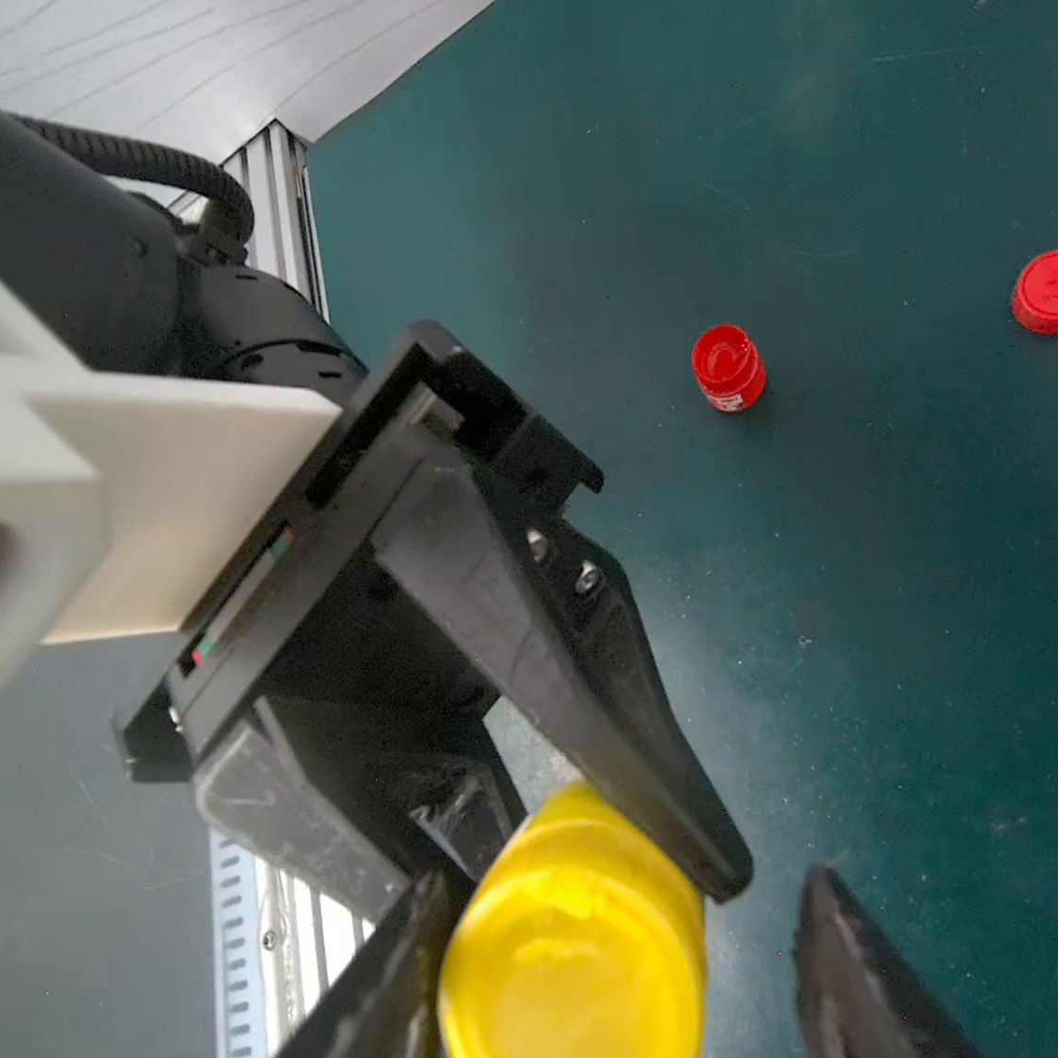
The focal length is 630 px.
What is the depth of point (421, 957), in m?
0.084
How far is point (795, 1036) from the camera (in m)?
0.271
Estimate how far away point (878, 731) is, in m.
0.285
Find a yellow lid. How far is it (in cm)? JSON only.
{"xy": [572, 988], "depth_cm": 8.3}
